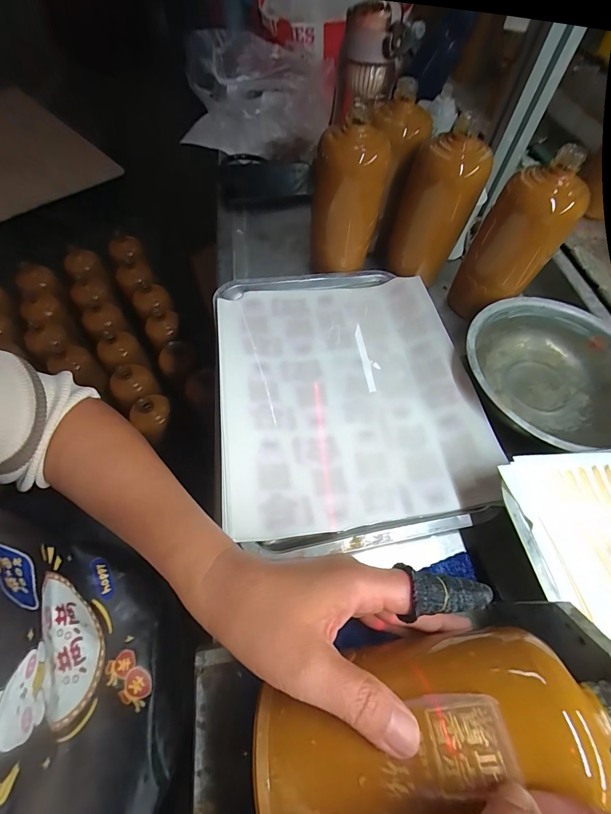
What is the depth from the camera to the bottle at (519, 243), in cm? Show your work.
Opposite edges: (582, 149), (460, 317)
Real span parallel to the image plane ~ 24.9 cm
Span in pixels = sqrt((582 - 460)**2 + (317 - 149)**2) = 208 px
Focal length ~ 340 px
Depth = focal length * real span / span in pixels = 340 * 24.9 / 208 = 40.7 cm
